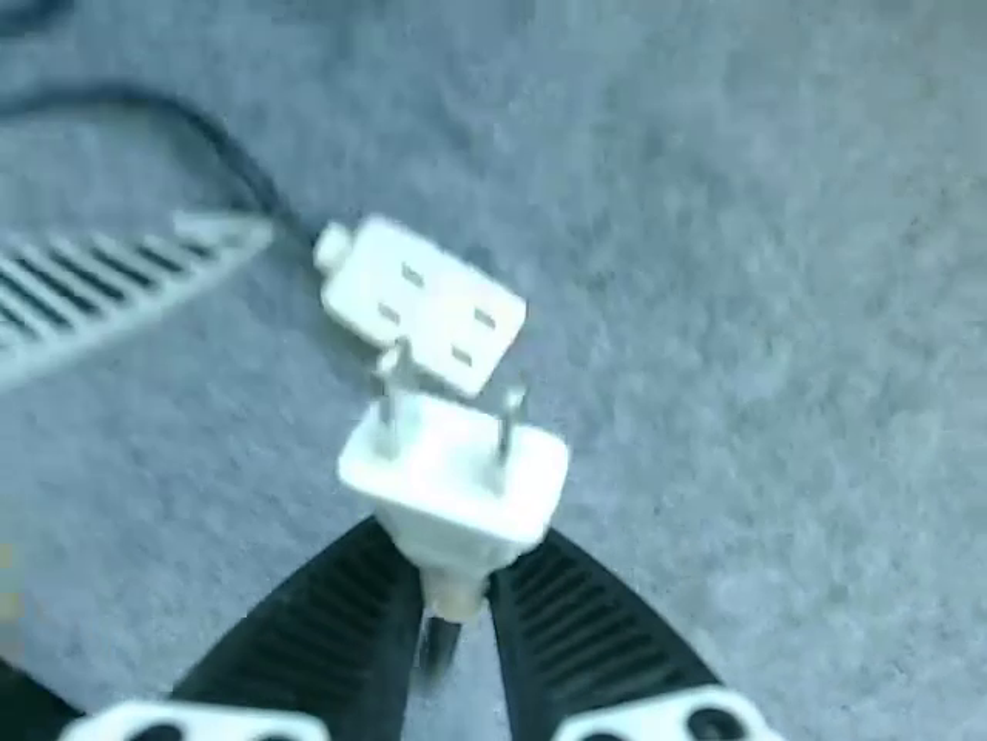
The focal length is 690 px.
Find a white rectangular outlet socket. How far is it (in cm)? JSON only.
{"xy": [424, 309], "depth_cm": 18.5}
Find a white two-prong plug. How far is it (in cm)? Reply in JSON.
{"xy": [455, 480], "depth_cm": 9.8}
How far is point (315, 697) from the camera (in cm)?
8.0
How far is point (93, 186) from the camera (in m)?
0.194
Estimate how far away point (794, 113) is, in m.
0.194
